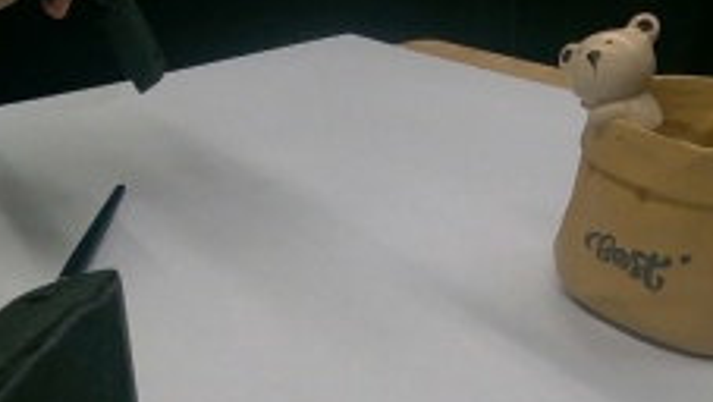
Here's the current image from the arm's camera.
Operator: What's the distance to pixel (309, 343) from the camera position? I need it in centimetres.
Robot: Somewhere near 25.4 centimetres.
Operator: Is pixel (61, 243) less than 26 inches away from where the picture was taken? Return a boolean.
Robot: true
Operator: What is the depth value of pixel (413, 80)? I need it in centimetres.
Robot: Pixel (413, 80) sits about 56.2 centimetres away.
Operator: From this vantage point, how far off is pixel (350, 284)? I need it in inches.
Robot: I'd estimate 11.4 inches.
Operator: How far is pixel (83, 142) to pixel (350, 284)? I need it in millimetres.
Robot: It's about 272 millimetres.
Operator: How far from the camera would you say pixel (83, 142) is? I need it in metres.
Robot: It's roughly 0.478 metres from the lens.
